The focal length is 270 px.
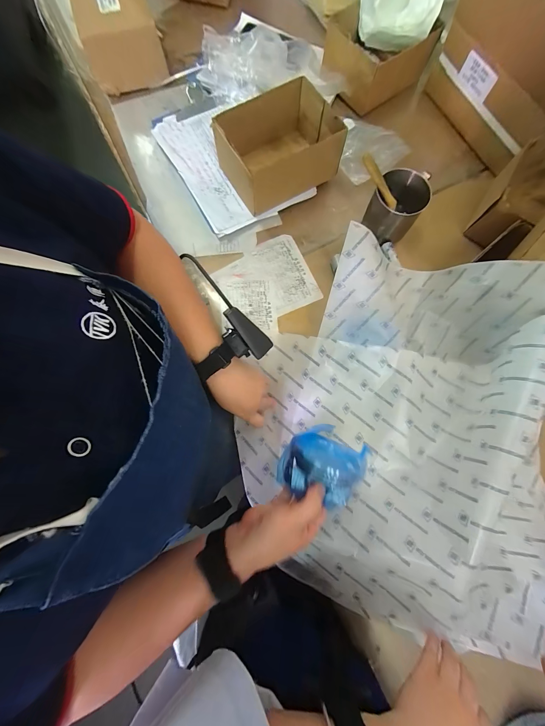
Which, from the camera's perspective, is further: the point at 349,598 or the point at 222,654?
the point at 349,598

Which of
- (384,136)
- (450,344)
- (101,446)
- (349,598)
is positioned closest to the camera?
(101,446)

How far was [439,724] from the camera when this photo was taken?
0.23m

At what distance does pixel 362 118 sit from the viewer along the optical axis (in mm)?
590

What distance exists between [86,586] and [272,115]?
699 mm

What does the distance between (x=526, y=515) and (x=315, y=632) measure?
1.181ft

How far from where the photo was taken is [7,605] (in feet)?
0.39

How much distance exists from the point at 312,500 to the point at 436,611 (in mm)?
212

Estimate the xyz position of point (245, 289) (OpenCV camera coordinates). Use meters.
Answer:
(-0.051, -0.136, 0.492)

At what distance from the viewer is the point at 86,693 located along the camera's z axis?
0.23m

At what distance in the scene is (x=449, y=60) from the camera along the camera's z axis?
0.53m

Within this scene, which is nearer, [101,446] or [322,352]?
[101,446]

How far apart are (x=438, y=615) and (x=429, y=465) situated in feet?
0.57

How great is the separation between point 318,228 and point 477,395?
40.0 cm

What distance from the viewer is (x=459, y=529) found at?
0.32m

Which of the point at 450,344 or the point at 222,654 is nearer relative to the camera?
the point at 222,654

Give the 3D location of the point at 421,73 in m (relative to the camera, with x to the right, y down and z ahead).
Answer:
(0.324, -0.628, 0.577)

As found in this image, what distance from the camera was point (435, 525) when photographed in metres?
0.34

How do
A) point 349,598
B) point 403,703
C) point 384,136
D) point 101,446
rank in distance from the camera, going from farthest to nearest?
point 384,136
point 349,598
point 403,703
point 101,446

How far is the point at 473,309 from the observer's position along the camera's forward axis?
403 millimetres

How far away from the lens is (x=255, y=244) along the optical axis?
0.51 m

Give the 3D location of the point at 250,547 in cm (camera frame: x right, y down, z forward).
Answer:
(-2.3, 19.0, 27.4)

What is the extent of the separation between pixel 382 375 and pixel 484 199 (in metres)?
0.46
